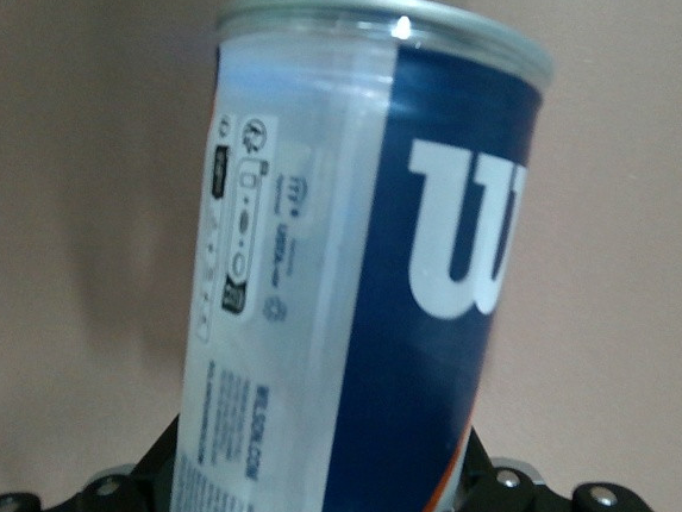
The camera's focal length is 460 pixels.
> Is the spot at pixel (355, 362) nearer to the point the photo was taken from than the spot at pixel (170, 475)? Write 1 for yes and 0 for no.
1
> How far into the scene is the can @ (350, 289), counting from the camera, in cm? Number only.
8.1
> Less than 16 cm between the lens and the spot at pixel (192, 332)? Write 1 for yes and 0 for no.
1
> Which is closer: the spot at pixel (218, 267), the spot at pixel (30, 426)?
spot at pixel (218, 267)
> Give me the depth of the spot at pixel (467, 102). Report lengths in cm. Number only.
8.0
